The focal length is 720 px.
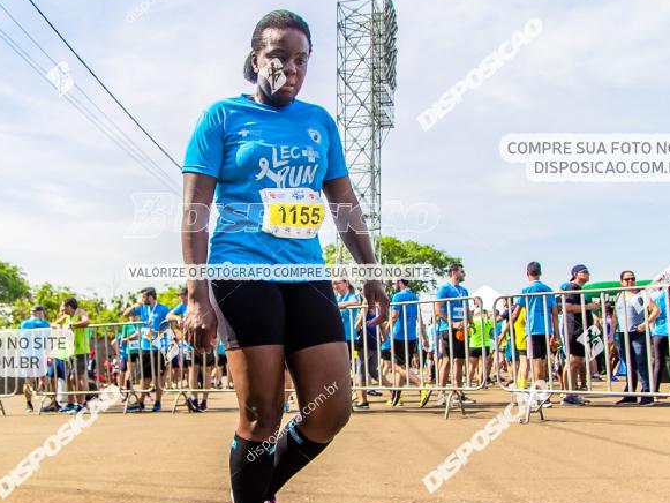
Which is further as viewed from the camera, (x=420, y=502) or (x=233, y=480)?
(x=420, y=502)

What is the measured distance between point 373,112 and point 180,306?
31.4 metres

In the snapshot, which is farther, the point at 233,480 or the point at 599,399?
the point at 599,399

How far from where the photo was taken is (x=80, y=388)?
38.9 ft

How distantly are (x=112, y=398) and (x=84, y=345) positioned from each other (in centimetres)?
143

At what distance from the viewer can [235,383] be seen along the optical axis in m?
2.57

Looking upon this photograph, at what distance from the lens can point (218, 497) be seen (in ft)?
13.4

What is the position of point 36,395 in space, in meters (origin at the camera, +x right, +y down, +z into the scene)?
(-5.49, 2.64, 12.85)

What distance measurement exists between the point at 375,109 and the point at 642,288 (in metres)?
34.3

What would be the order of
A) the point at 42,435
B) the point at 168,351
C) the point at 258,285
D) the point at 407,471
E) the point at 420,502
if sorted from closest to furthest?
the point at 258,285
the point at 420,502
the point at 407,471
the point at 42,435
the point at 168,351

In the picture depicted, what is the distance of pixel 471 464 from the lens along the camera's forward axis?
5099mm

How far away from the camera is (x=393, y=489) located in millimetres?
4310

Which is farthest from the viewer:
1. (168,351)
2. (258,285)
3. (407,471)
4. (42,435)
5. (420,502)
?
(168,351)

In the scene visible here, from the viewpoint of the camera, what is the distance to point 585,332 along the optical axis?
787cm

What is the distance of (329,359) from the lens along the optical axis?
8.77 feet

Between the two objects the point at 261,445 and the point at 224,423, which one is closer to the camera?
the point at 261,445

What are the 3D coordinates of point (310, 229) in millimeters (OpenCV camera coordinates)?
(-96, -87, 2798)

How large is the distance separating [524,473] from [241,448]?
9.14 feet

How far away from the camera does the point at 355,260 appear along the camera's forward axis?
338 cm

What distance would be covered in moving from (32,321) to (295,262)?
1118cm

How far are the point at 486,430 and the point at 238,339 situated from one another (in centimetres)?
482

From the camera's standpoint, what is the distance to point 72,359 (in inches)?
465

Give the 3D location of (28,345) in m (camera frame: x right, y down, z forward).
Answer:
(-5.19, 1.59, 11.83)
